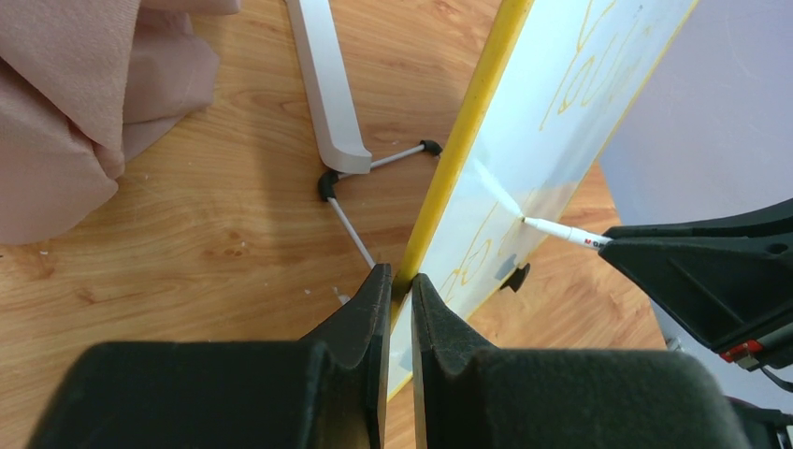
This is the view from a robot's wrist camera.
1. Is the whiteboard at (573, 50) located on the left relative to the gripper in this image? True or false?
false
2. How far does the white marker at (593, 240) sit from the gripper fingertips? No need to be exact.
approximately 15 centimetres
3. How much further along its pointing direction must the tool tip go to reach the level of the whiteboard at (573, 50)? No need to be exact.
approximately 5 centimetres
